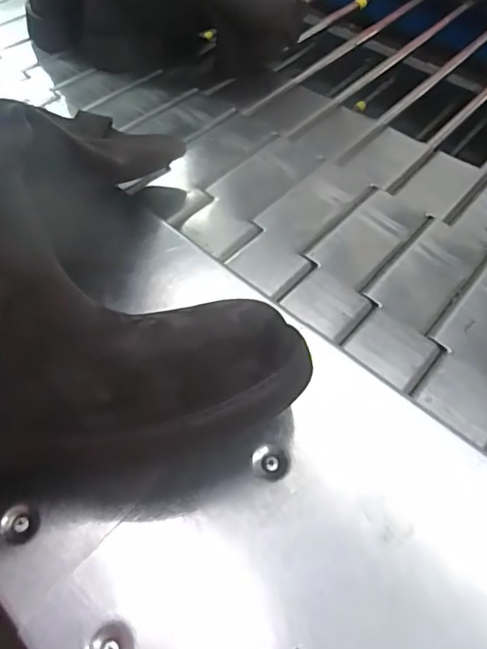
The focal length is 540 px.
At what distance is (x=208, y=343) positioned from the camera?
0.969ft

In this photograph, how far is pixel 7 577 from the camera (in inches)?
12.67

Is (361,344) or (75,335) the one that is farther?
(361,344)

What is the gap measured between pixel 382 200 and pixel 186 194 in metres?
0.202

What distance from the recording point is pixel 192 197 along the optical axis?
1.774ft

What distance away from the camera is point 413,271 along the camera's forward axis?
49.5 centimetres

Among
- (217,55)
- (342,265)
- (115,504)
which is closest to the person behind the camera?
(115,504)

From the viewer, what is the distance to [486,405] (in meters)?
0.425

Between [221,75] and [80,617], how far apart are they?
59.4 centimetres

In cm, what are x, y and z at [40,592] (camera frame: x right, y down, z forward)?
(-11.0, 14.0, 31.9)

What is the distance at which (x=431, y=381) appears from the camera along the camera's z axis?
1.421 ft

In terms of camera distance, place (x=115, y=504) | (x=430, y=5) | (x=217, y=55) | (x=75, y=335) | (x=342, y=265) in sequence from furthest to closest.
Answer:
1. (x=430, y=5)
2. (x=217, y=55)
3. (x=342, y=265)
4. (x=115, y=504)
5. (x=75, y=335)

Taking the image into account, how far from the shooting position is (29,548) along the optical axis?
329 mm

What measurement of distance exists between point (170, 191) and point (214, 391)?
0.312 m

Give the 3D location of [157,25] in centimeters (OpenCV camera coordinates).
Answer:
(-11.0, -37.9, 63.0)

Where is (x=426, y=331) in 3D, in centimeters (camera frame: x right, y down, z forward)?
(15.1, 0.3, 45.8)

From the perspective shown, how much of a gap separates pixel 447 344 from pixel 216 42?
46.9 cm

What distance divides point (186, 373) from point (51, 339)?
0.069m

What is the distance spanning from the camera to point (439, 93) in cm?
100.4

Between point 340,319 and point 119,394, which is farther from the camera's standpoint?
point 340,319

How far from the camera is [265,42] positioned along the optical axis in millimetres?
666

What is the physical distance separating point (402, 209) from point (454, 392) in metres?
0.199

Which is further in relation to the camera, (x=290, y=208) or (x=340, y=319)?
(x=290, y=208)
